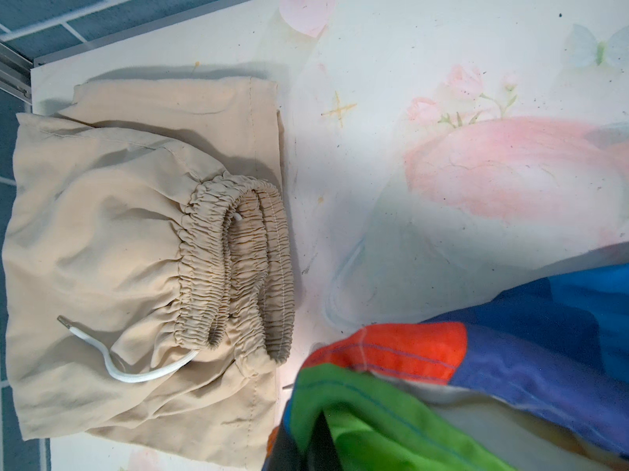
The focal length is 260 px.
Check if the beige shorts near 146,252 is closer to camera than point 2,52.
Yes.

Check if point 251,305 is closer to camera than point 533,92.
Yes.

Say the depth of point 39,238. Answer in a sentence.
It's roughly 218 mm from the lens.

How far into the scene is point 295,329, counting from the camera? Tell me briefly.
226 mm.

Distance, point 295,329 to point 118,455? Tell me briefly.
About 210 mm apart.

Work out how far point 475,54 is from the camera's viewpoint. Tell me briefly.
234 mm from the camera.

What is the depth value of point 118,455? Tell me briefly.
231 mm.

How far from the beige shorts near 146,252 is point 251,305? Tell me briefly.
90 mm

